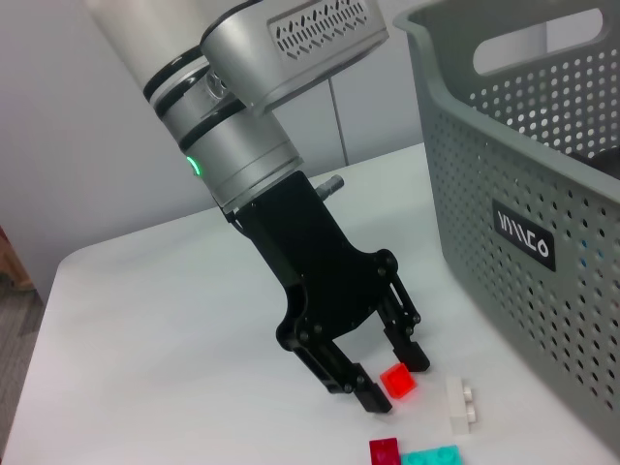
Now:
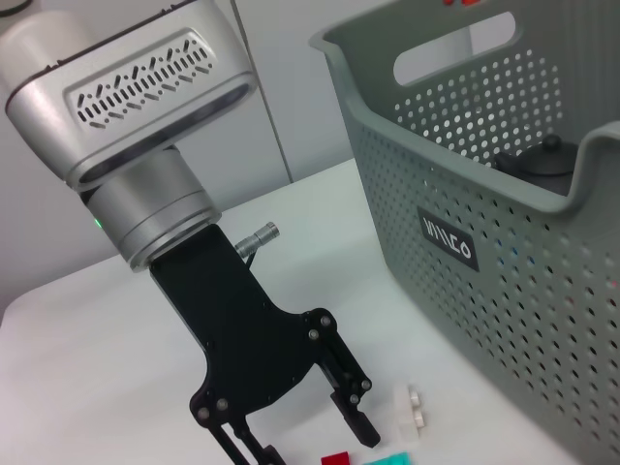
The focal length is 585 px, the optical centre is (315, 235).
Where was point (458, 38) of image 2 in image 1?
[534, 33]
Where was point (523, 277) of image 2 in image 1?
[606, 281]
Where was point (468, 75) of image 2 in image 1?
[548, 70]
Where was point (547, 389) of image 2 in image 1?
[613, 398]
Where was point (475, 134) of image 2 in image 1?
[548, 131]
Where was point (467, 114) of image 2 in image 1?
[542, 110]
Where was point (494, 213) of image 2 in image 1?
[583, 213]
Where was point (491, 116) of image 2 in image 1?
[567, 115]
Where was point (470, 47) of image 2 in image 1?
[545, 44]
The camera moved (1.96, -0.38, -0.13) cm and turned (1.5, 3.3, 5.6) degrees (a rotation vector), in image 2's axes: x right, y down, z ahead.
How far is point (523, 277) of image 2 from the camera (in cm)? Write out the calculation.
Same point in image 1: (606, 281)
Lens distortion: small
With the camera's turn undone = (606, 281) rotated by (-1.5, -3.3, -5.6) degrees = (569, 269)
Shift in x = 569 - 523 = 46 px
Pixels from centre = 569 - 315 = 254 px
Depth = (focal length * move right - pixels from centre * move ahead) / shift = (585 * 1.96 - 254 * (-0.13)) / 46 = (1146.6 - (-33.02)) / 46 = 1179.62 / 46 = 25.6 cm
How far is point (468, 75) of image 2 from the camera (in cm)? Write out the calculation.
Same point in image 1: (548, 70)
Lens distortion: small
With the camera's turn undone = (548, 70) rotated by (-1.5, -3.3, -5.6) degrees = (492, 70)
Shift in x = 492 - 468 = 24 px
Pixels from centre = 492 - 315 = 177 px
Depth = (focal length * move right - pixels from centre * move ahead) / shift = (585 * 1.96 - 177 * (-0.13)) / 24 = (1146.6 - (-23.01)) / 24 = 1169.61 / 24 = 48.7 cm
